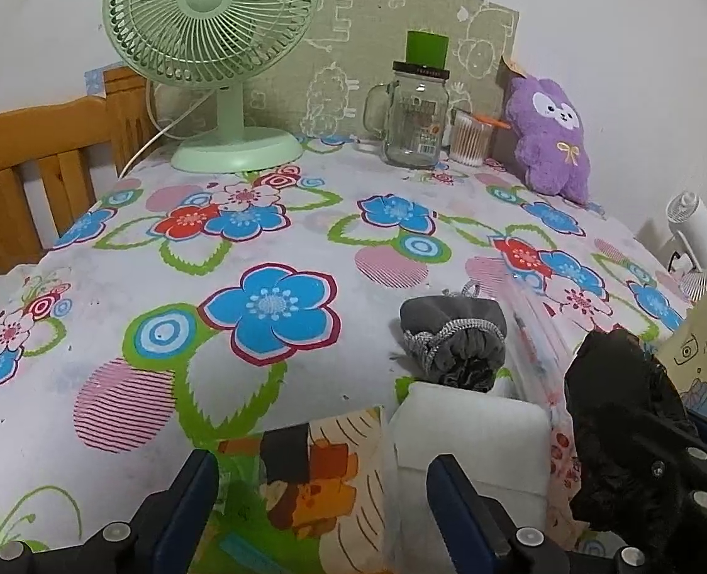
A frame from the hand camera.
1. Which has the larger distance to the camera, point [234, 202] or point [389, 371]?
Point [234, 202]
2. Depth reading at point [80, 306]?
Roughly 8.4 inches
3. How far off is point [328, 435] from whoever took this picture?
Roughly 4.4 inches
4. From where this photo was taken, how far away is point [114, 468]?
Roughly 5.1 inches
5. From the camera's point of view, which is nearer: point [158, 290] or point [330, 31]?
Point [158, 290]
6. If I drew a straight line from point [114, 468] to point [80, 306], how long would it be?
Roughly 5.2 inches
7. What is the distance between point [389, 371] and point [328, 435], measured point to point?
Roughly 3.5 inches
